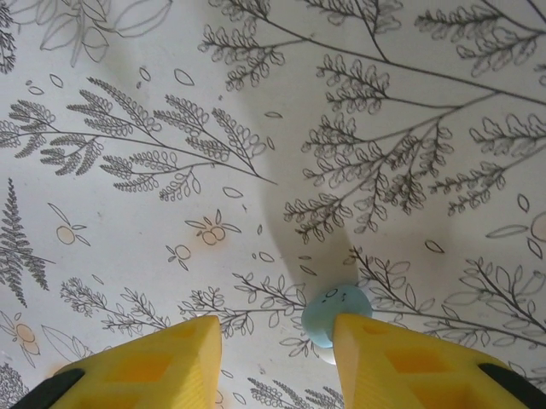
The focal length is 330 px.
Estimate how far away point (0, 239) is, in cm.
14.2
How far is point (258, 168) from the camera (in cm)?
10.0
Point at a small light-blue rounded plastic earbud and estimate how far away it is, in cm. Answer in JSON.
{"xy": [345, 298], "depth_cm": 10.1}
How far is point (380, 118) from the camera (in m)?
0.087
